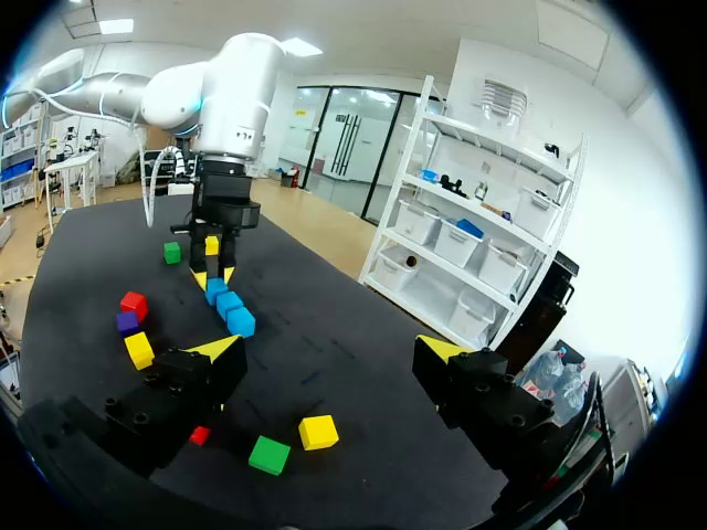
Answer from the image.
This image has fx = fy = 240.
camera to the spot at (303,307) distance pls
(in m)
The camera depth at the spot at (303,307) is 0.391 m.
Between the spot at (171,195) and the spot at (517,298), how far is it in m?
The spot at (171,195) lies at a distance from the spot at (517,298) of about 1.893 m.
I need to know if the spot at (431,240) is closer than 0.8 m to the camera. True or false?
False.
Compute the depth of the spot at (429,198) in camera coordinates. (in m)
The spot at (429,198) appears at a camera distance of 1.780 m.
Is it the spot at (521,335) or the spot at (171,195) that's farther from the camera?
Checking the spot at (521,335) against the spot at (171,195), the farther from the camera turns out to be the spot at (521,335).
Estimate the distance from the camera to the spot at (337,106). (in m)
The z-distance from the camera to the spot at (337,106) is 3.489 m.
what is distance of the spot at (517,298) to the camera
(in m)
The estimated depth of the spot at (517,298) from the camera is 1.181 m.
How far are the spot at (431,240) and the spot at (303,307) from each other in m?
The distance from the spot at (431,240) to the spot at (303,307) is 1.358 m.
